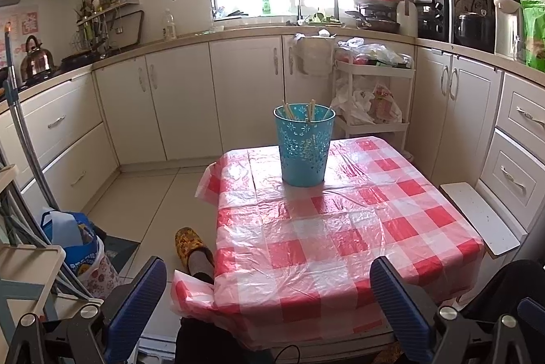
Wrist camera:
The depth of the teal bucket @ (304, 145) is 50 centimeters.
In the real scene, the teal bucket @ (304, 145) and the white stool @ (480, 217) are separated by 71 centimeters, point to point.
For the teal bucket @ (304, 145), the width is 11 centimeters.
